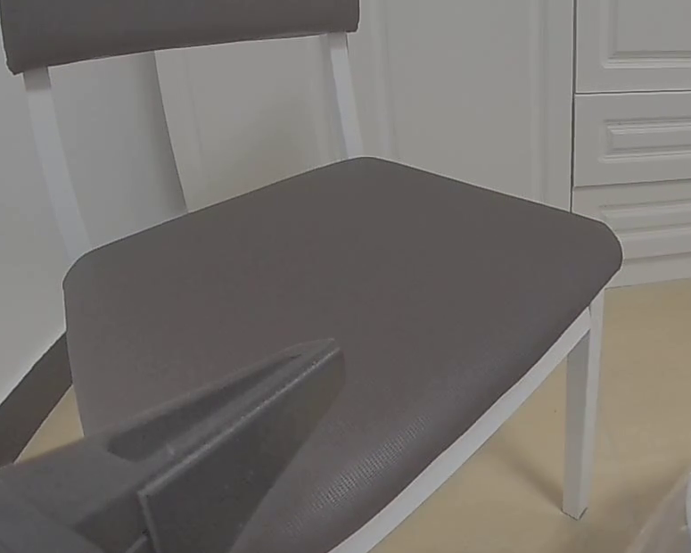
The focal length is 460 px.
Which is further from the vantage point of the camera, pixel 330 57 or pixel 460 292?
pixel 330 57

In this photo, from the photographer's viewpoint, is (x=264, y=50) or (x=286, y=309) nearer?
(x=286, y=309)

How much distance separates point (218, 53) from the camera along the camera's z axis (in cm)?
82.3

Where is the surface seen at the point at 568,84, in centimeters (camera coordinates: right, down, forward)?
(36.8, -32.1, 68.2)

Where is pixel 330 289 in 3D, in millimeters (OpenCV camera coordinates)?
(-11, 9, 348)

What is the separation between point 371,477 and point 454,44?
690mm

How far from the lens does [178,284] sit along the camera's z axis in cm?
38.7

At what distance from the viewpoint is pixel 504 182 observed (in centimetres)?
82.2

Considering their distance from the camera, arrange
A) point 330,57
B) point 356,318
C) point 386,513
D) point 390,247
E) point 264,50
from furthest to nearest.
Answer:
1. point 264,50
2. point 330,57
3. point 390,247
4. point 356,318
5. point 386,513

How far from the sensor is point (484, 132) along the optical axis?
776 mm

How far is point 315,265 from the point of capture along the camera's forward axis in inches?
14.85

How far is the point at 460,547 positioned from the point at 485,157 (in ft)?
2.029

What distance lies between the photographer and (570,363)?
420 mm

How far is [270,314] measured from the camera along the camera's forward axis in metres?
0.337

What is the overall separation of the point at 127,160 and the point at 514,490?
1.016 meters

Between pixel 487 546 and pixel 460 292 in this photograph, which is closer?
pixel 460 292

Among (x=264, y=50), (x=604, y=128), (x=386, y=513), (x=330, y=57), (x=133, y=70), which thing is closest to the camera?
(x=386, y=513)

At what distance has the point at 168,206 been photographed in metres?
1.261

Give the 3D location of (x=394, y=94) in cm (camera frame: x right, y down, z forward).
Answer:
(7.3, -31.1, 78.1)

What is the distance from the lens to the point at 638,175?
2.409 feet

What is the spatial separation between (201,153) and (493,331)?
80.8cm

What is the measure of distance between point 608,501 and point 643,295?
492mm

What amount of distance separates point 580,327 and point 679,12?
2.052 feet
